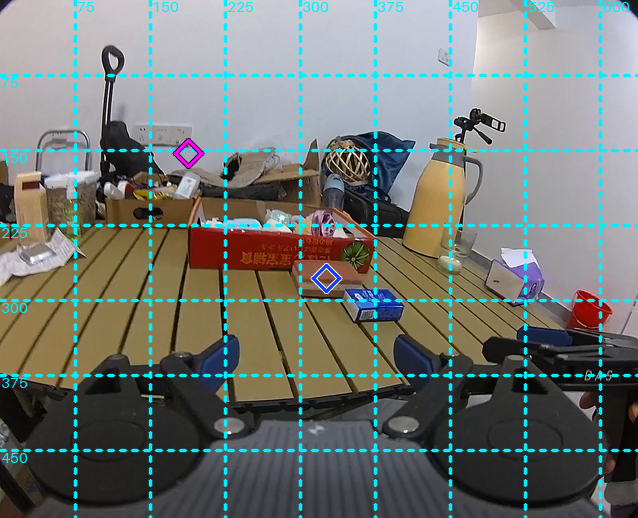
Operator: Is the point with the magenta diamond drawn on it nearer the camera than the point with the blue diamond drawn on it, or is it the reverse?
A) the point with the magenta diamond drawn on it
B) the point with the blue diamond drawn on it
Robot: B
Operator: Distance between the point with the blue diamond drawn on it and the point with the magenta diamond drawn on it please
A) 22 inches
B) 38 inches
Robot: B
